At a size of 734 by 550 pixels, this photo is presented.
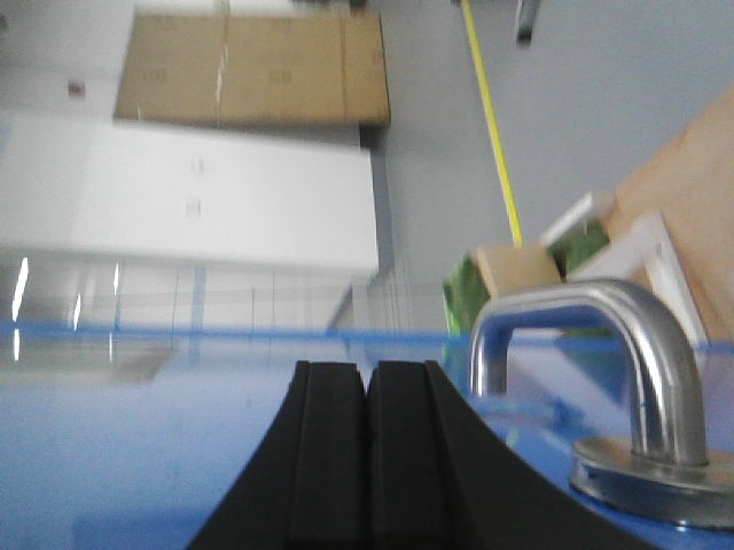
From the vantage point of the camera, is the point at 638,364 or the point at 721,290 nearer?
the point at 638,364

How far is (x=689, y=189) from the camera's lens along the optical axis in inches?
27.91

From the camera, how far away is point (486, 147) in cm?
252.9

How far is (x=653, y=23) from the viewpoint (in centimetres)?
157.8

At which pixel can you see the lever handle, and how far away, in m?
(585, 304), 0.215 m

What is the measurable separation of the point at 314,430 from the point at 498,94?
2.490 meters

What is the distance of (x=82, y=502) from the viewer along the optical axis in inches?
10.50

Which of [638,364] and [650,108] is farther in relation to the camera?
[650,108]

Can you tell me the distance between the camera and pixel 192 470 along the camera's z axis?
29.7 cm

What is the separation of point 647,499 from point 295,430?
0.135 metres

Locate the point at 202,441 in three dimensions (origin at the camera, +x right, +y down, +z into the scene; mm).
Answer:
(-92, 105, 323)

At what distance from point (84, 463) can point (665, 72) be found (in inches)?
64.04

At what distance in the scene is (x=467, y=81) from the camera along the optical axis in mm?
2742

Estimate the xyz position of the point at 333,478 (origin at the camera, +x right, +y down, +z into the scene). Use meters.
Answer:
(-0.005, 0.031, 0.080)

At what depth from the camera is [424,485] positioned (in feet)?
0.262

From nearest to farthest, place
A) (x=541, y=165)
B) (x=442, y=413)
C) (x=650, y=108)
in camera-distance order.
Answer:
1. (x=442, y=413)
2. (x=650, y=108)
3. (x=541, y=165)

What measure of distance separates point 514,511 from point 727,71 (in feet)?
5.064

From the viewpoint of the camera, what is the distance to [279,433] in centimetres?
9.2
